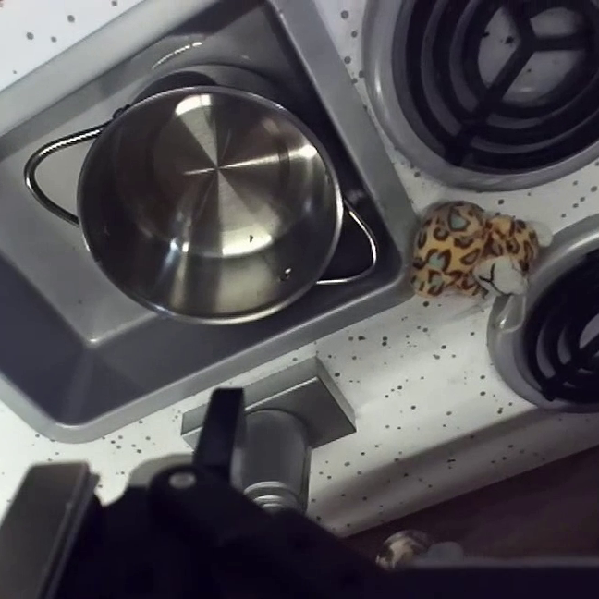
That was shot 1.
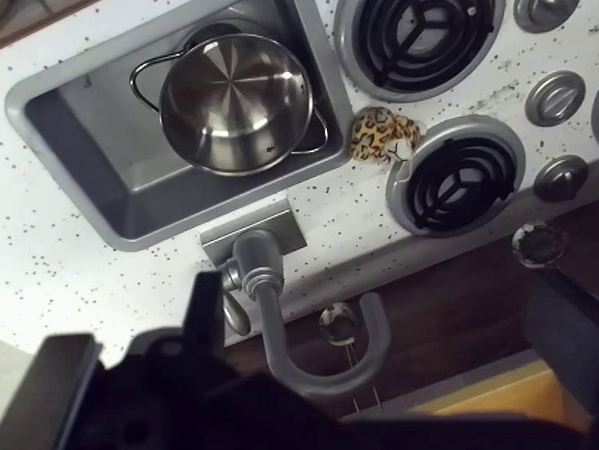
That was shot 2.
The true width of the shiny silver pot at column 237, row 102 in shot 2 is 130 mm.
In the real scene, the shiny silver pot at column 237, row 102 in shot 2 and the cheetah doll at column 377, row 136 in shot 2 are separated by 125 mm, point to point.
